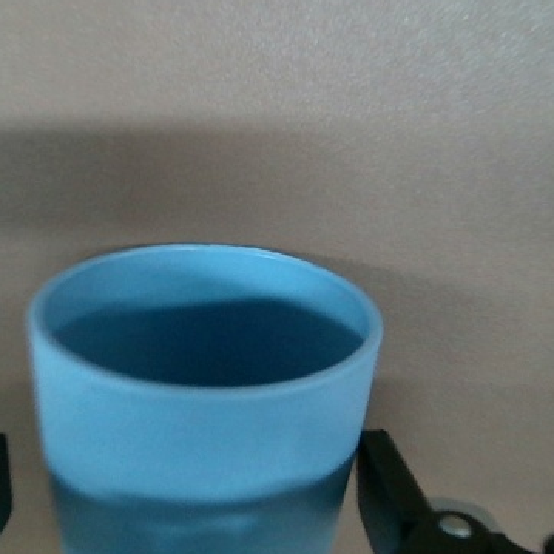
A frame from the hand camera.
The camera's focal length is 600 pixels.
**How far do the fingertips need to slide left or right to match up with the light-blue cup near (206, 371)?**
0.5 cm right

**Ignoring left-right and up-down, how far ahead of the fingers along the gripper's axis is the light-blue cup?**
1.8 cm

